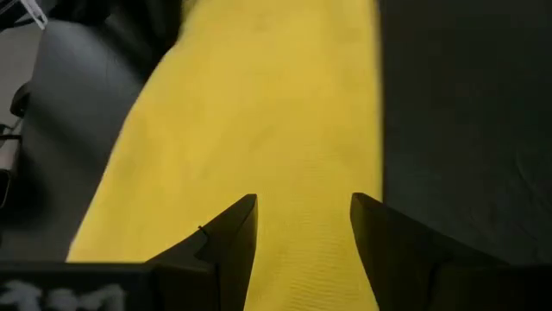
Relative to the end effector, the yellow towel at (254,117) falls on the left.
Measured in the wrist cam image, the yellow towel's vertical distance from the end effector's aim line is 0.013 m up.
